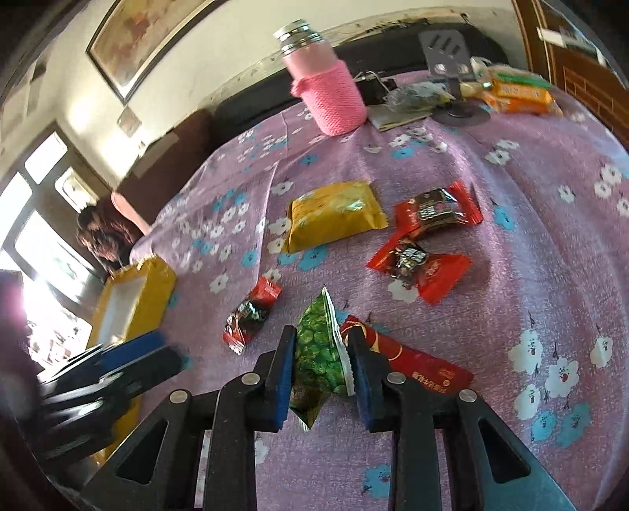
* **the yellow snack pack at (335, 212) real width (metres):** 0.069
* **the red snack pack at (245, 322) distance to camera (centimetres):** 16.9
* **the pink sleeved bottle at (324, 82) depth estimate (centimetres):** 24.1
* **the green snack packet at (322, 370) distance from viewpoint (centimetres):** 9.2
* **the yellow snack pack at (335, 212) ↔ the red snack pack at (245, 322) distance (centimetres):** 10.4
